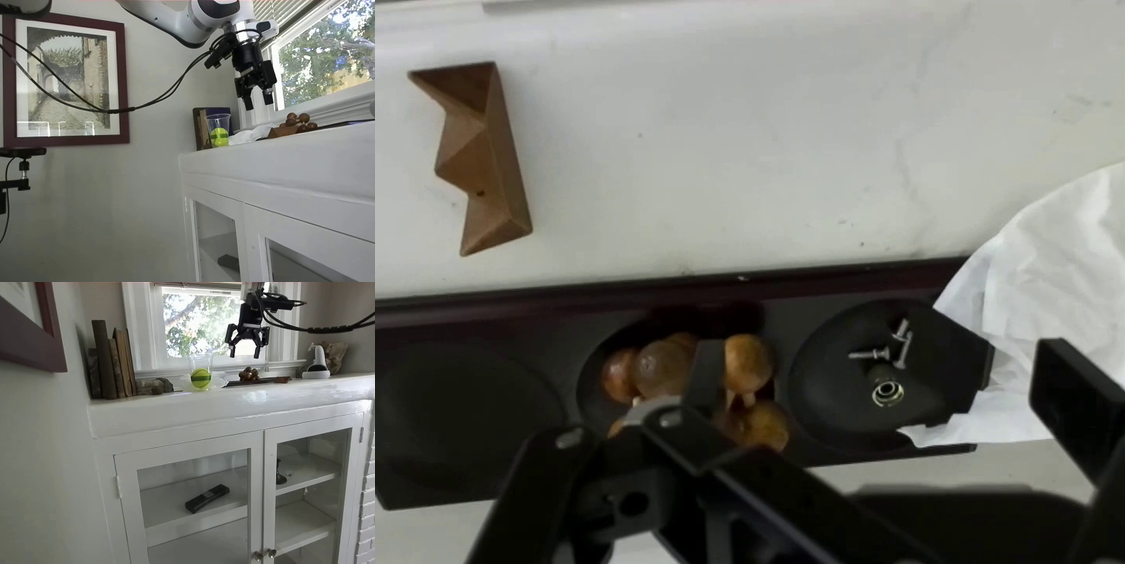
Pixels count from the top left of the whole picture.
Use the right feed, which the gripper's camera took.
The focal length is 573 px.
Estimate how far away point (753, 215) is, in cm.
23.4
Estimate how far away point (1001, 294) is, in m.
0.236
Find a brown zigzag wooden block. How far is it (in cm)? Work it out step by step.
Location: (475, 160)
Edge pixels: (452, 66), (501, 244)
Span in pixels = sqrt((501 - 452)^2 + (244 - 66)^2) = 185 px
Real span ≈ 6.1 cm
Depth = focal length * real span / span in pixels = 573 * 6.1 / 185 = 18.9 cm
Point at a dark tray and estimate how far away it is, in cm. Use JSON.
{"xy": [458, 423], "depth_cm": 25.6}
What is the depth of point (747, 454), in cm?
9.5
